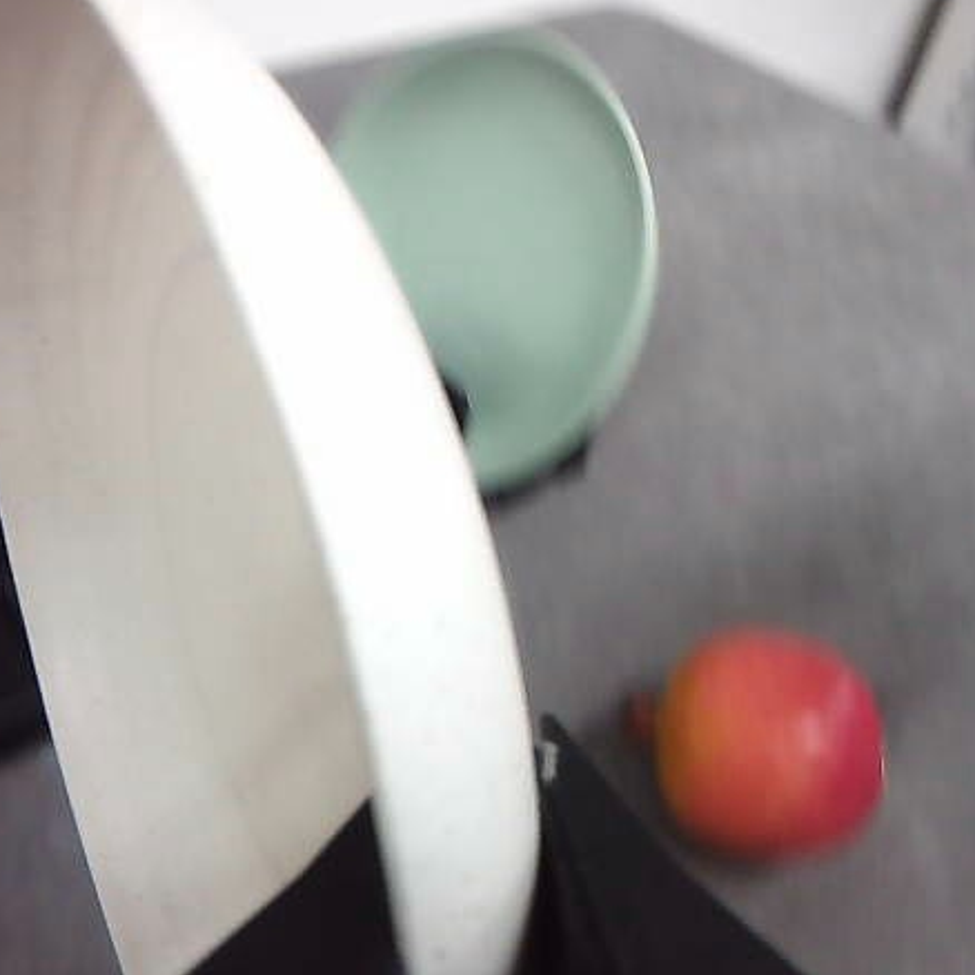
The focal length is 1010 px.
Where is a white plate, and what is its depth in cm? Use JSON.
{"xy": [252, 546], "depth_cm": 18.3}
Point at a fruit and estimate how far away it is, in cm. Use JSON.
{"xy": [766, 724], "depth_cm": 33.3}
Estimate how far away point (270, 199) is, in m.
0.082
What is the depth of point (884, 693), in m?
0.431
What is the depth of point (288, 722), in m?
0.185
